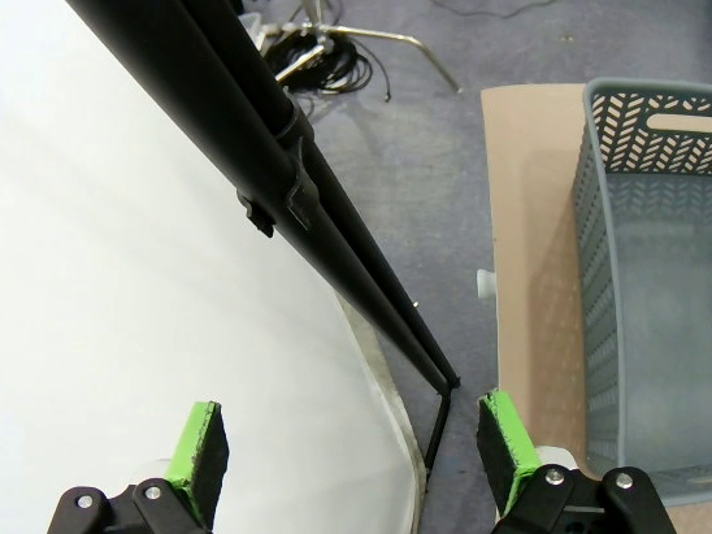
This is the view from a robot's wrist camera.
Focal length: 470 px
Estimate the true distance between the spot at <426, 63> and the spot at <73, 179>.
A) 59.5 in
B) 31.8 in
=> A
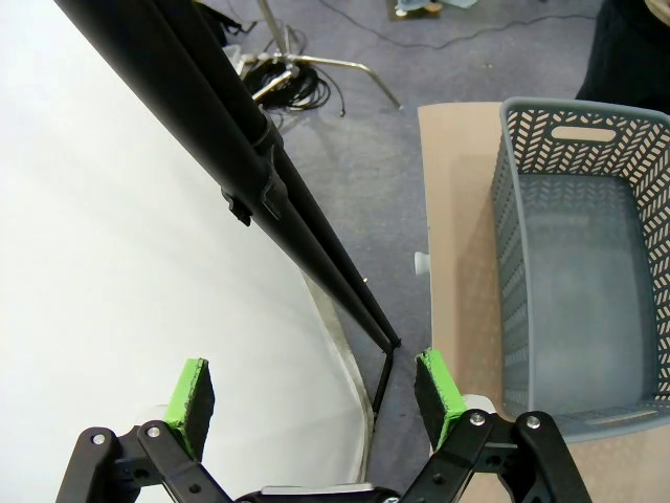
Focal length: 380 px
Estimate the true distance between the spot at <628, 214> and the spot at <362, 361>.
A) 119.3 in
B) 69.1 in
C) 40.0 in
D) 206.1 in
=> C
